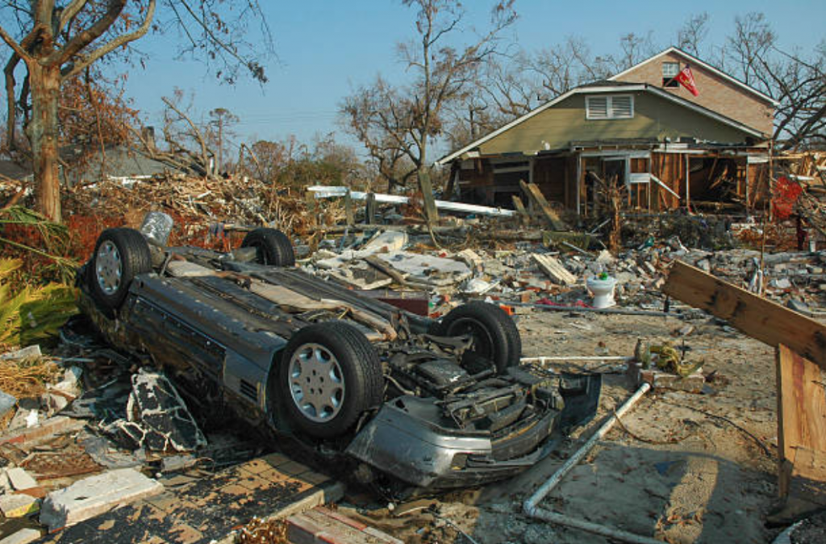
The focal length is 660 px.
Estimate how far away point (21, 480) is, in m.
4.660
